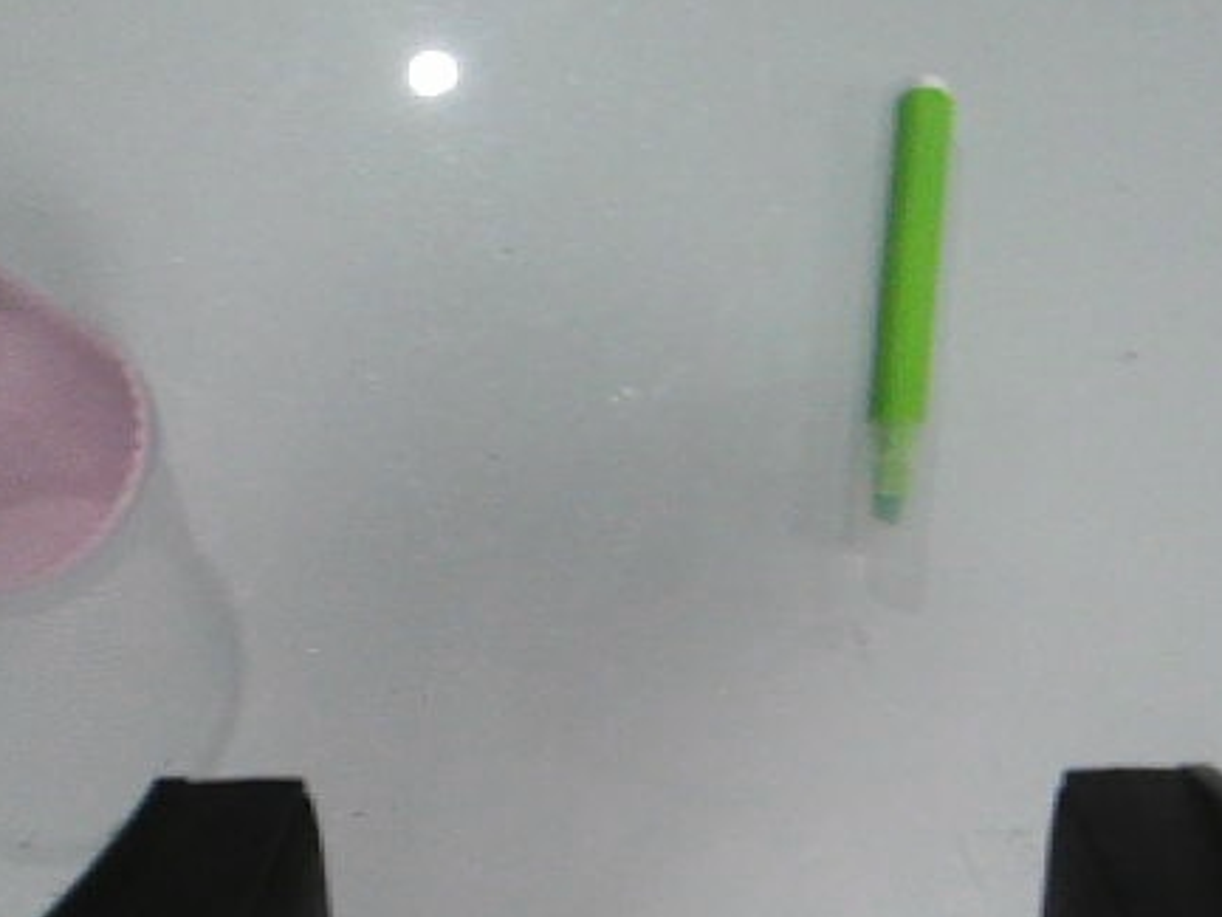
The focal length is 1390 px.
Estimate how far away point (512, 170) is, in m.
0.392
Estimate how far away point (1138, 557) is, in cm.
35.7
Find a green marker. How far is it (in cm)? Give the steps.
Position in the image: (924, 114)
Edges: (886, 520), (929, 77)
Size in pixels = √((929 − 886)² + (520 − 77)²) = 445 px
Physical size ≈ 11.8 cm
Distance = focal length × physical size ÷ size in pixels = 1390 × 11.8 ÷ 445 = 36.9 cm
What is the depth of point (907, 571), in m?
0.361
